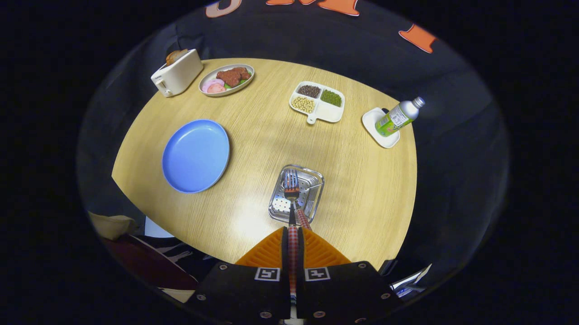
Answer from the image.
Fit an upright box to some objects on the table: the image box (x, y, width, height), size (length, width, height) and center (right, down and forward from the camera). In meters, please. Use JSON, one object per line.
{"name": "blue plate", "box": [162, 120, 68, 73], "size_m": [0.209, 0.205, 0.019], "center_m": [-0.243, -0.026, 0.310]}

